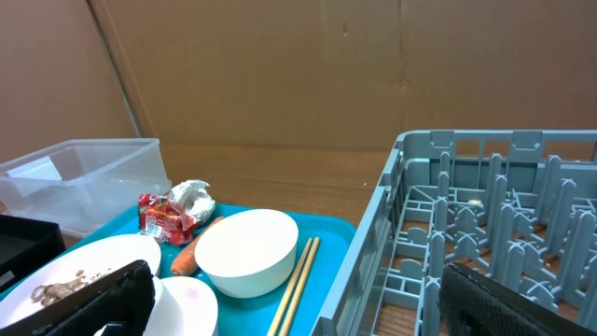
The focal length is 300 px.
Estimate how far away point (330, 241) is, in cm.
39.8
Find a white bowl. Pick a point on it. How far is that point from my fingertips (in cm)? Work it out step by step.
Where the fingertips would meet: at (295, 277), depth: about 9.5 cm
White bowl: at (245, 250), depth: about 34.5 cm
Ahead = object depth - fingertip depth = 34.5 - 9.5 = 25.0 cm
Right of the fingertips: about -5.7 cm
Down from the fingertips: about 6.1 cm
Distance = sqrt(ahead^2 + right^2 + down^2) = sqrt(25.0^2 + (-5.7)^2 + 6.1^2) = 26.4 cm
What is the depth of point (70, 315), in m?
0.06
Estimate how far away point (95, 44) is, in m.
0.91
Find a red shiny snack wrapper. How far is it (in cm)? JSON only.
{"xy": [166, 223], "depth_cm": 45.5}
